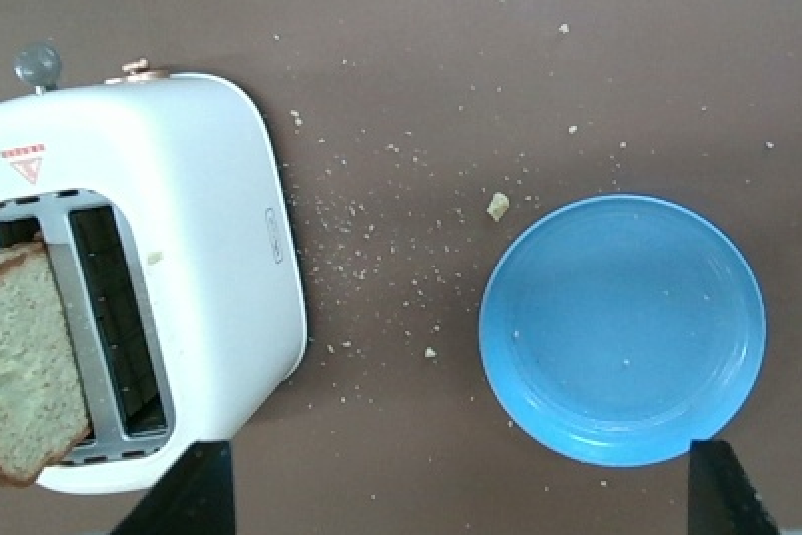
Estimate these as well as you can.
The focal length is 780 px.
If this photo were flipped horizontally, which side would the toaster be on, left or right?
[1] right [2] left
[1]
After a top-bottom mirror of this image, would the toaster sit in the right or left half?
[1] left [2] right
[1]
